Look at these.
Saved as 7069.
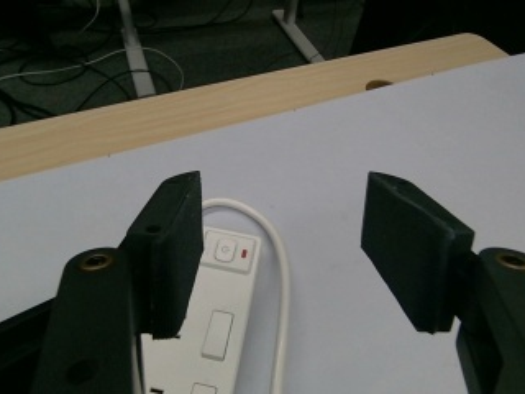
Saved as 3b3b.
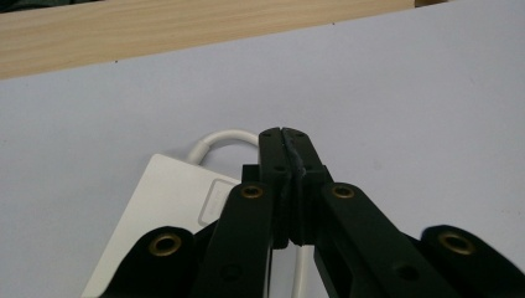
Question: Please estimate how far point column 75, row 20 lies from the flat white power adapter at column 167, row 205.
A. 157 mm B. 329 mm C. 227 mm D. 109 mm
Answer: C

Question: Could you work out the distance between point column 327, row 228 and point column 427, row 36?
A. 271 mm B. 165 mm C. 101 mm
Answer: A

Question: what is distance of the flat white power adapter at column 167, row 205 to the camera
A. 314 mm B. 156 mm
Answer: B

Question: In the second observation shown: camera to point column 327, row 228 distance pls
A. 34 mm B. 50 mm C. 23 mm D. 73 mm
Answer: D

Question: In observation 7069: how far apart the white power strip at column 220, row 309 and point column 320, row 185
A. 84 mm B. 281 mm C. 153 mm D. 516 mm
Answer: C

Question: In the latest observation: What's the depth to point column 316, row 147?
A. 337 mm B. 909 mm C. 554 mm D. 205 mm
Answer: D

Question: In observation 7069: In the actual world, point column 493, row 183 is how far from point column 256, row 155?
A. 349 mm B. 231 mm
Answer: B

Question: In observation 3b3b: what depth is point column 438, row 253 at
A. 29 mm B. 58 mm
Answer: B

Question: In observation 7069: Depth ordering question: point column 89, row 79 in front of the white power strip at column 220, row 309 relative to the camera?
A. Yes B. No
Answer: B

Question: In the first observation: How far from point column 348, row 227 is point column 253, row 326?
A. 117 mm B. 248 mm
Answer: A

